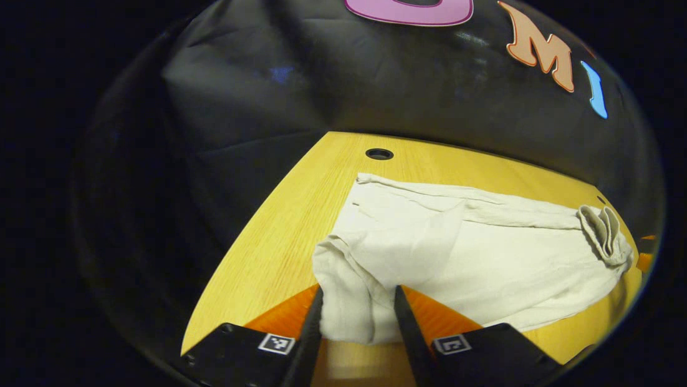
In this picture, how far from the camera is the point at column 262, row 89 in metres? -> 0.392 m
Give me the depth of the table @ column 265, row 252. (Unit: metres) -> 0.179 m
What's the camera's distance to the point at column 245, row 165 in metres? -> 0.515 m
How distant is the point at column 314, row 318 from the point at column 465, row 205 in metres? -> 0.232 m
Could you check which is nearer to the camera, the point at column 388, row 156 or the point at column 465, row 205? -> The point at column 465, row 205
